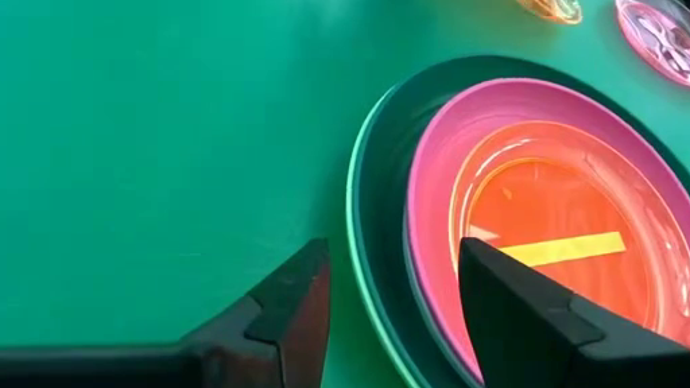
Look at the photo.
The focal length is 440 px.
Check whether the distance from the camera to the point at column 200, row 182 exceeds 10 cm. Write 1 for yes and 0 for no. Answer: 1
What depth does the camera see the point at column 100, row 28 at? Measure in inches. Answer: 10 in.
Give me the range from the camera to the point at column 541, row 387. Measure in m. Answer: Somewhere near 0.07 m.
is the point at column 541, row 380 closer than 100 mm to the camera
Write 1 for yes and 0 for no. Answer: 1
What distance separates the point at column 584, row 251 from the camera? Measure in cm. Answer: The point at column 584, row 251 sits about 25 cm away.
